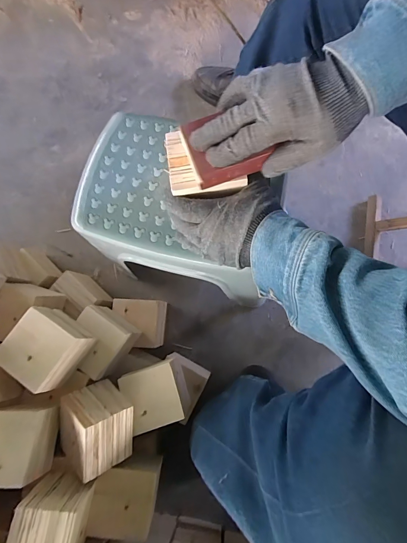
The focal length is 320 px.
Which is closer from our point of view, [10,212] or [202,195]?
[202,195]

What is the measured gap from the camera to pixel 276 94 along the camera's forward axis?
280 mm

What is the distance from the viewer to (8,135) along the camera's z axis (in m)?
0.876

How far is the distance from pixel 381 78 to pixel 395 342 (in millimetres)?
224

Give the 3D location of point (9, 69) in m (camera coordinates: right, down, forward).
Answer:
(-0.539, -0.573, 0.898)

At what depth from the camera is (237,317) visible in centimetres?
73.6

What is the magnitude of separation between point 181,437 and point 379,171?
73.5 cm

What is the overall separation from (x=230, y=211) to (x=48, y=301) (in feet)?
1.410

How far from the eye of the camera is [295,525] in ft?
0.789

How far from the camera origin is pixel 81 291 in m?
0.691

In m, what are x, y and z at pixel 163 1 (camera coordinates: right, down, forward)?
(-0.112, -0.790, 0.865)

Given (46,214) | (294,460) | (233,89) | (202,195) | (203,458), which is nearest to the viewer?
(294,460)

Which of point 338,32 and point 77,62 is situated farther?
point 77,62

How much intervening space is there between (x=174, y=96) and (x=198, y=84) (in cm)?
8.5

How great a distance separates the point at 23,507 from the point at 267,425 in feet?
1.175

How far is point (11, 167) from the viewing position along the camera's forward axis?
86.6 centimetres

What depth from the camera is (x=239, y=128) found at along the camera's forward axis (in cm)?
30.7

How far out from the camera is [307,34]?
433mm

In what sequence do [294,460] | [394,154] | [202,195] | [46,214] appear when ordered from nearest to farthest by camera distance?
[294,460] → [202,195] → [394,154] → [46,214]

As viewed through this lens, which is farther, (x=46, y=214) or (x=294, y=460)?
(x=46, y=214)

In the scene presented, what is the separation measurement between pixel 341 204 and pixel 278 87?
515 millimetres

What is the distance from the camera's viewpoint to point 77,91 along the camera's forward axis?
0.862 metres

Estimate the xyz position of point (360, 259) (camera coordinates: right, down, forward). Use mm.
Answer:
(150, -12, 287)
